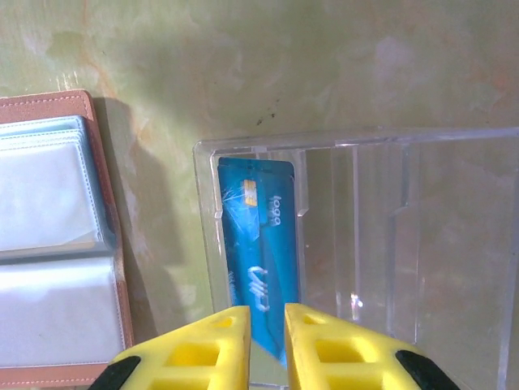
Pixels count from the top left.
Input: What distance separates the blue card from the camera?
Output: 13.3 cm
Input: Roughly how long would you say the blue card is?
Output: 8.5 cm
